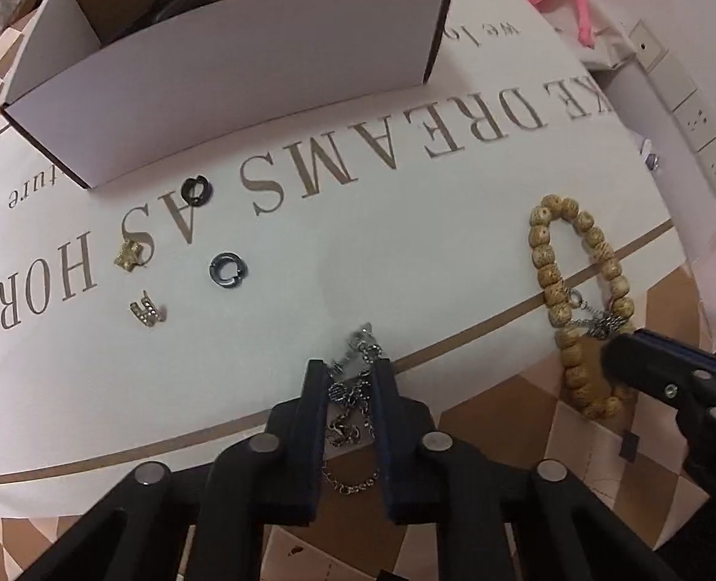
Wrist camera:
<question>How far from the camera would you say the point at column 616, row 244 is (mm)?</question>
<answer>Its depth is about 150mm.</answer>
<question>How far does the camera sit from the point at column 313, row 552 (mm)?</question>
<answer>116mm.</answer>
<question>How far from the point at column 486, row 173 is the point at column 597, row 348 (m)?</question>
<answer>The distance is about 0.092m.</answer>
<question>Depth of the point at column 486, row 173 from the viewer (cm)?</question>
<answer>I'd estimate 15.4cm.</answer>
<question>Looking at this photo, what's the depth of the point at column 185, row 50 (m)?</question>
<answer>It's roughly 0.099m from the lens.</answer>
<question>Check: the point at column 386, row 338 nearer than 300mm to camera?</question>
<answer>Yes.</answer>
